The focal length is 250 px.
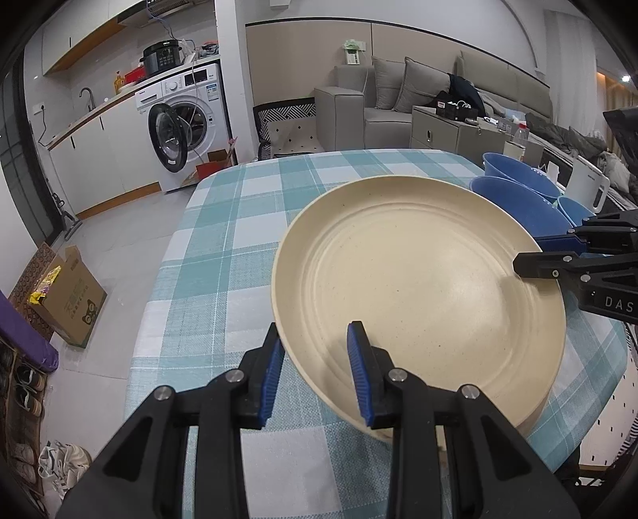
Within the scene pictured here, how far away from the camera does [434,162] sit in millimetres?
508

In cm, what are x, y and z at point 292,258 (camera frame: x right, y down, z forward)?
(-1.5, -0.4, 14.7)

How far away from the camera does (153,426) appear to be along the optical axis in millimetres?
46

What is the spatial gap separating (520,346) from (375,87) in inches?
83.69

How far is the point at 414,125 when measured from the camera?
43.29 inches

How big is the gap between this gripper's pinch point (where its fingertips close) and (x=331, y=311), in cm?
1.7

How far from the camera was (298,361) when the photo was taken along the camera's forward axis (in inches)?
4.07

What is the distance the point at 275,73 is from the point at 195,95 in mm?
785

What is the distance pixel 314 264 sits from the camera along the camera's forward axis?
158 millimetres

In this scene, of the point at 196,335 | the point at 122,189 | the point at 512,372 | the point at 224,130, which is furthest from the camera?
the point at 122,189

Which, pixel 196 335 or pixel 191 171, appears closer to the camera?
pixel 196 335

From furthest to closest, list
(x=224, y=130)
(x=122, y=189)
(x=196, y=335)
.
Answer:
(x=122, y=189), (x=224, y=130), (x=196, y=335)

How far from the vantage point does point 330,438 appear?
14.7 cm

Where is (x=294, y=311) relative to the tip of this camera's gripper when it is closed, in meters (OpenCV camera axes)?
(-0.013, -0.010, 0.002)

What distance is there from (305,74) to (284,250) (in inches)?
83.85

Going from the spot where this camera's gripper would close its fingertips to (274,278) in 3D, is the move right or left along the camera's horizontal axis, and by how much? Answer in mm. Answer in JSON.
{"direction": "left", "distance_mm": 22}

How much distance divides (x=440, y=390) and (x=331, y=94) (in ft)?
5.032

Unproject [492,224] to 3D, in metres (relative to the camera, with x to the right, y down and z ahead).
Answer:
(0.144, -0.034, 0.162)

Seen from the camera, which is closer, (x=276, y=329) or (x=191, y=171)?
(x=276, y=329)

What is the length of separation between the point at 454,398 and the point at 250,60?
2.259 m

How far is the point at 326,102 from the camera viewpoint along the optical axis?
134.9 cm

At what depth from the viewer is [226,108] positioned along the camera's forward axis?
1289 millimetres

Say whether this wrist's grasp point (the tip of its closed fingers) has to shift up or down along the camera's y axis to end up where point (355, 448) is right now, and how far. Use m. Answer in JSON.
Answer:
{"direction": "down", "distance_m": 0.098}

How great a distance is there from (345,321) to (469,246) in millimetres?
117

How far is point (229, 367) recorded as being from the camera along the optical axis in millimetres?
192

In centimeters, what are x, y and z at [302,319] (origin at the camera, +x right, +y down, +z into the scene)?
(-0.8, 3.0, 13.4)
